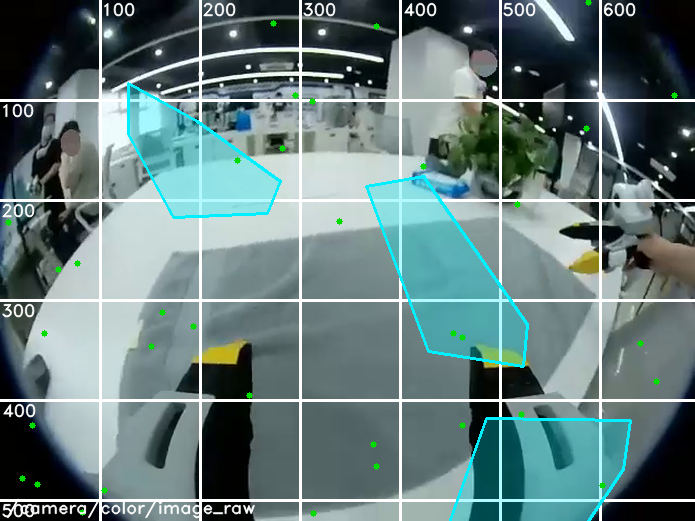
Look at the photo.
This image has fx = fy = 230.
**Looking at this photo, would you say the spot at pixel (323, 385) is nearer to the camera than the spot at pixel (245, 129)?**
yes

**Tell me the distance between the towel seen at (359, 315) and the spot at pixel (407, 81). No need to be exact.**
165 inches

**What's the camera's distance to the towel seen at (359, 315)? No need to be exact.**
9 inches

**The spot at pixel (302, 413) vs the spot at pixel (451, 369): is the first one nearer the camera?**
yes

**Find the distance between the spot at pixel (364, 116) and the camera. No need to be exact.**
107 inches

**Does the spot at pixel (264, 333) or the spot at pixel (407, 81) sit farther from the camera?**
the spot at pixel (407, 81)

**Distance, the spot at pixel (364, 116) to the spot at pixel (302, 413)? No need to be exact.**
128 inches

